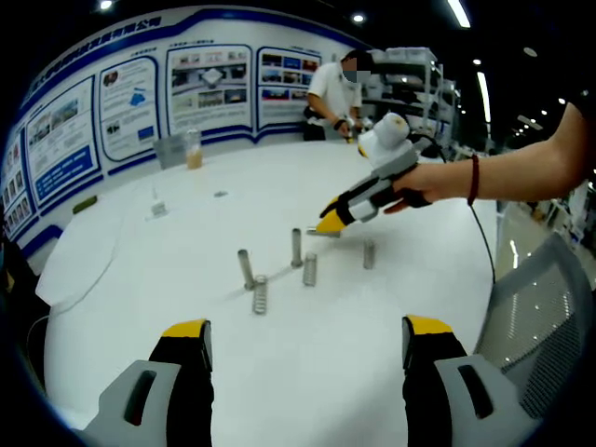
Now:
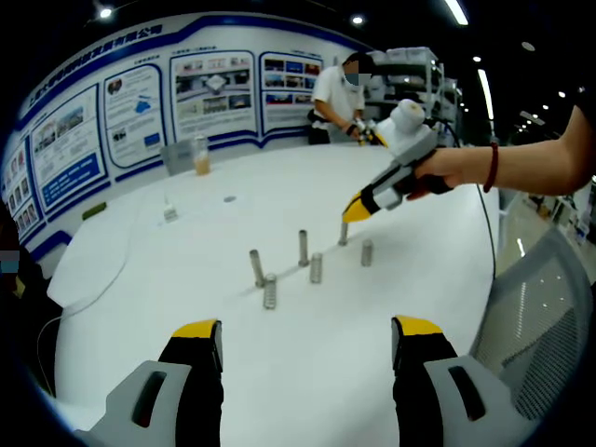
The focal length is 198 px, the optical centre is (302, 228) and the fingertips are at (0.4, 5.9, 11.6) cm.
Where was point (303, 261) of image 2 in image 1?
[296, 261]
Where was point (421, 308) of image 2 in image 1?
[421, 313]
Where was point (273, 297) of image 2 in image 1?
[264, 301]
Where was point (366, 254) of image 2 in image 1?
[368, 255]
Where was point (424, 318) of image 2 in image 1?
[434, 317]
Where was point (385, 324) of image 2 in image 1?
[379, 330]
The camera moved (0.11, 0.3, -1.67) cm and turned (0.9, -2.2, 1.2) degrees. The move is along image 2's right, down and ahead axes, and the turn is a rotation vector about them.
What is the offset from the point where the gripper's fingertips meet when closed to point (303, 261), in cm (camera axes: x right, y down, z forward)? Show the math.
In image 1: (296, 261)
Lens distortion: small
Corrected for the turn = (296, 261) rotated by (-0.9, 2.2, -1.2) degrees = (304, 264)
Parallax in y = 264 - 261 = 3 px, too small to triangulate
Estimated depth ≈ 29.2 cm
Right of the camera ≈ 0.0 cm
Down from the camera ≈ 4.9 cm
From the fingertips = (right, down, depth) - fingertips = (0.0, 4.9, 29.2) - (0.4, 5.9, 11.6) = (-0.4, -1.0, 17.6) cm
Between the fingers? no
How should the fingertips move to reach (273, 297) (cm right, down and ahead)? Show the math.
In image 1: (264, 301)
Lens distortion: small
Corrected for the turn = (264, 301) rotated by (-0.9, 2.2, -1.2) degrees = (273, 305)
Parallax in y = 305 - 297 = 8 px, too small to triangulate
Estimated depth ≈ 24.2 cm
Right of the camera ≈ -3.7 cm
Down from the camera ≈ 8.9 cm
From the fingertips = (right, down, depth) - fingertips = (-3.7, 8.9, 24.2) - (0.4, 5.9, 11.6) = (-4.1, 3.0, 12.6) cm
Between the fingers? no
